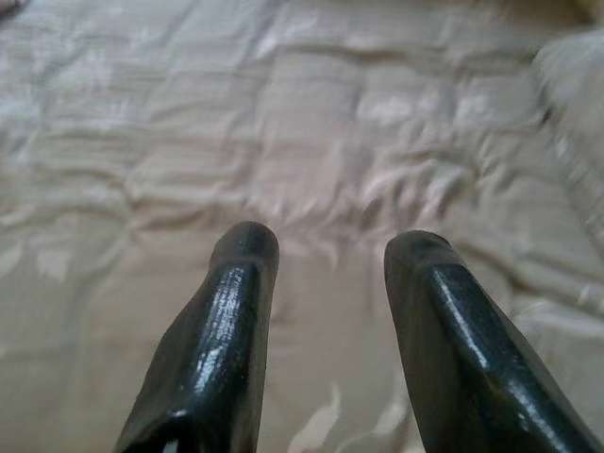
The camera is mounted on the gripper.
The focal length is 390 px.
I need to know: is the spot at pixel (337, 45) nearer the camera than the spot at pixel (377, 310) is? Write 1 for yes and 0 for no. 0
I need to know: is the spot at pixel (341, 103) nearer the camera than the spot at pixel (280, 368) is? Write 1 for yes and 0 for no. 0
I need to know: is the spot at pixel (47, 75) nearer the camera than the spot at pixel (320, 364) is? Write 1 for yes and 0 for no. 0
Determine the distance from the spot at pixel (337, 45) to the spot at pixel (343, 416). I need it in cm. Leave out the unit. 53.7
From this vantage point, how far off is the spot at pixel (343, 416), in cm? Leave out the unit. 31.4
